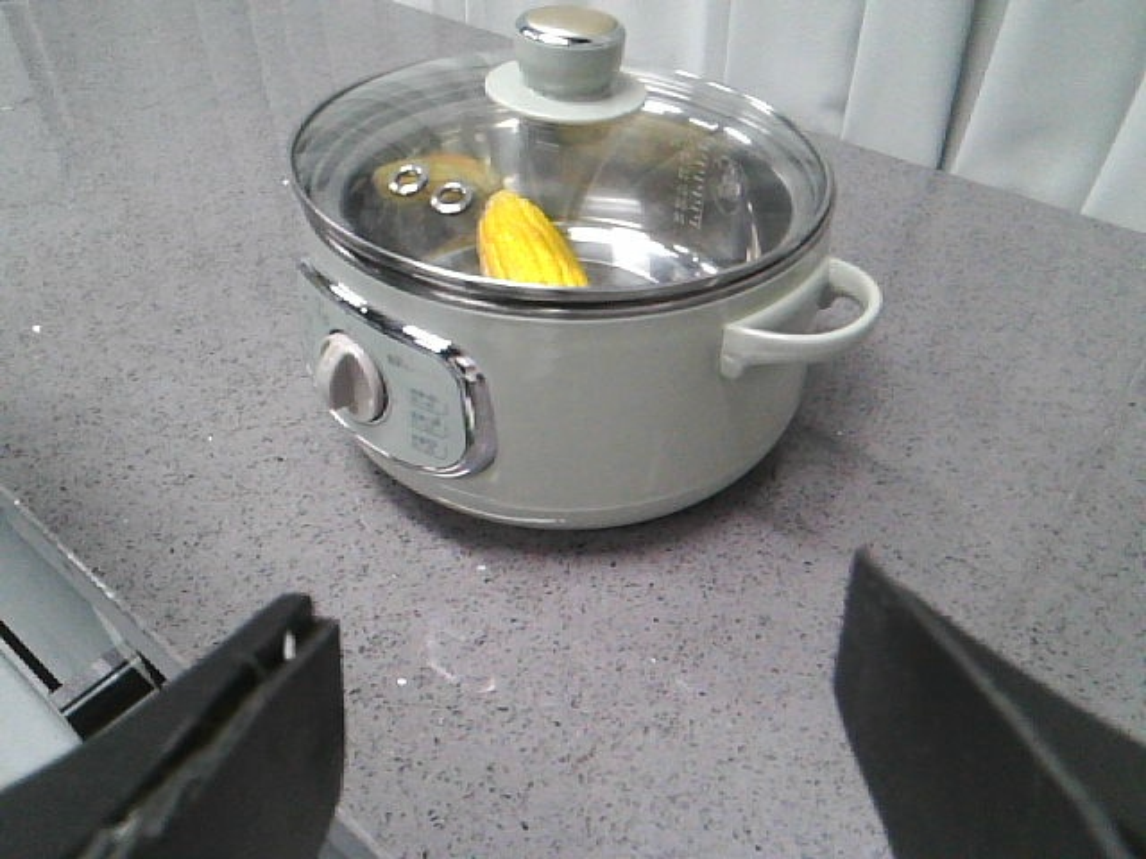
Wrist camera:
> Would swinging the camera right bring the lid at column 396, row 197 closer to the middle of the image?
No.
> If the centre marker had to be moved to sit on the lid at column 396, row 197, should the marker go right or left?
Left.
